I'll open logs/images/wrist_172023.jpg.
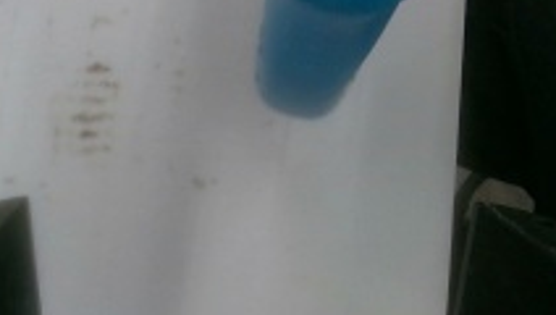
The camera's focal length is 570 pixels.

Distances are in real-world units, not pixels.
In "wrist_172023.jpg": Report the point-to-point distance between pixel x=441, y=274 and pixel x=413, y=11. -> 0.172 meters
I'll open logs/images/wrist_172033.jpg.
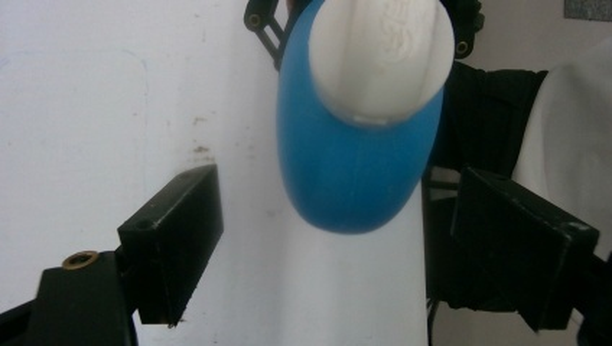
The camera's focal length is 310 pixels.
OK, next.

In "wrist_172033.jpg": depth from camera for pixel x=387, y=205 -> 0.098 meters
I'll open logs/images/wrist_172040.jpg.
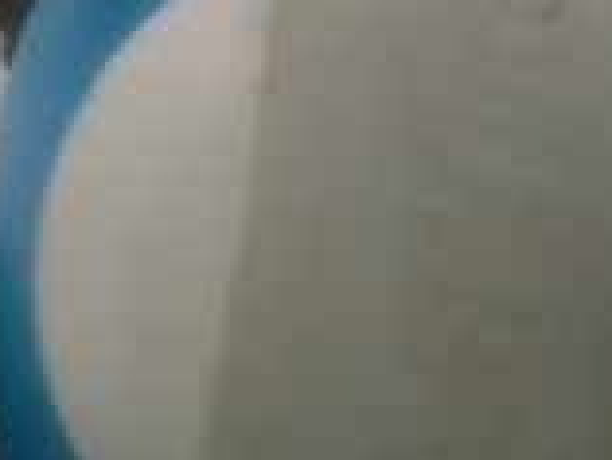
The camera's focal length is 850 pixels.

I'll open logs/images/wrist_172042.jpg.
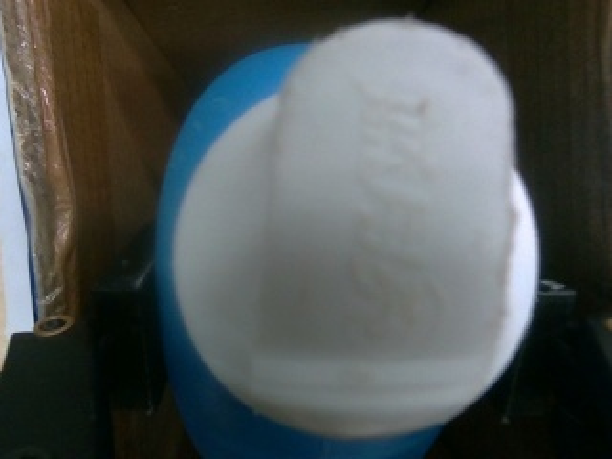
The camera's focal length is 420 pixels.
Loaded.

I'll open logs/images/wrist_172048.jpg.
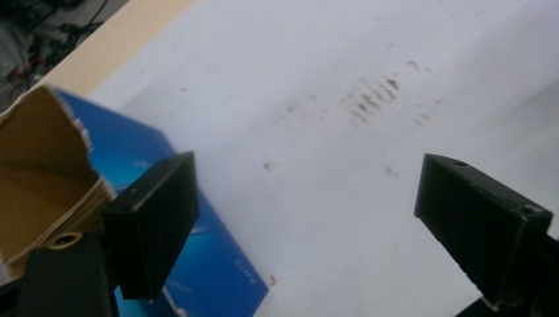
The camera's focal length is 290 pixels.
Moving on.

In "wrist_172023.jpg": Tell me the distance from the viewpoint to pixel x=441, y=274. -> 0.369 meters
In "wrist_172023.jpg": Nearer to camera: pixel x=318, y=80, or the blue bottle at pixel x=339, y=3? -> the blue bottle at pixel x=339, y=3
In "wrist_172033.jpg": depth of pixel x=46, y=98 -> 0.346 meters
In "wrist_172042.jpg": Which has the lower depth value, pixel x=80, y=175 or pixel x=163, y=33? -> pixel x=80, y=175
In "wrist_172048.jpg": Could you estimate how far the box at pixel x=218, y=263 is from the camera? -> 0.275 meters
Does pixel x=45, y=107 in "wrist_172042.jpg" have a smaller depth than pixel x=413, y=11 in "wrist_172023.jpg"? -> yes
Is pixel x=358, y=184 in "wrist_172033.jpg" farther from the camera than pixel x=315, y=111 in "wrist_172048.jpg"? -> no
